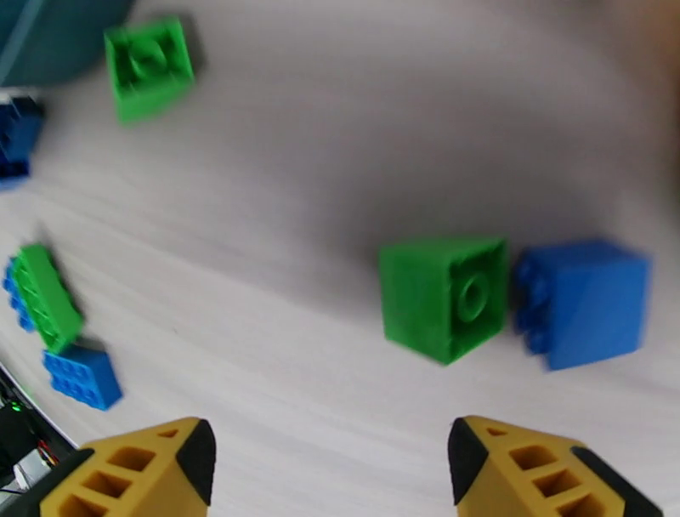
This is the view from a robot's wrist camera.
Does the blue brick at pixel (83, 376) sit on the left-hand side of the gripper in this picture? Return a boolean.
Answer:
true
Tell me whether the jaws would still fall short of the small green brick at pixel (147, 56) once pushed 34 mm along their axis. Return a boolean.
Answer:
true
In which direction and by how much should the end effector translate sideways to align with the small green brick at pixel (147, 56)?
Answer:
left 7.5 cm
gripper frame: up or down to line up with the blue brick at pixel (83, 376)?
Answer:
down
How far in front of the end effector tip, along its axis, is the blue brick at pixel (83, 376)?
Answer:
5.3 cm
